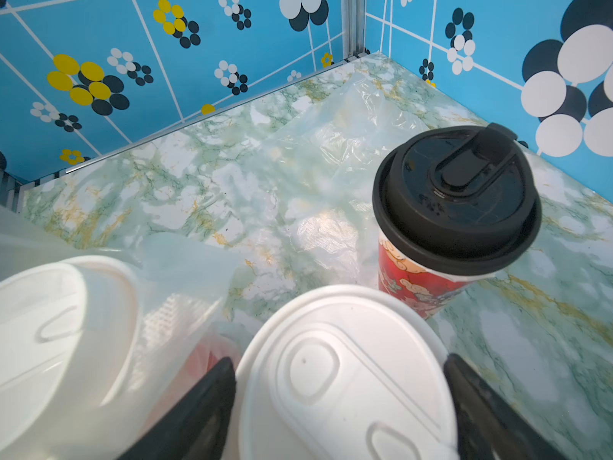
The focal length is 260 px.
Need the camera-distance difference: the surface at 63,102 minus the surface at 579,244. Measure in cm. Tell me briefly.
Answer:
It's 16.5 cm farther away.
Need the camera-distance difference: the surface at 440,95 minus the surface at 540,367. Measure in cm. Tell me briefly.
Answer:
It's 22.9 cm farther away.
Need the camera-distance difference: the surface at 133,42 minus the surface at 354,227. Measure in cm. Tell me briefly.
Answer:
It's 9.7 cm farther away.
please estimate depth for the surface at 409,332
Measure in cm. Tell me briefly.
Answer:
I'd estimate 8.7 cm.
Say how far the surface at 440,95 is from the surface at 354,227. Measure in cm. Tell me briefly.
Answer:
Straight line: 32.1 cm.
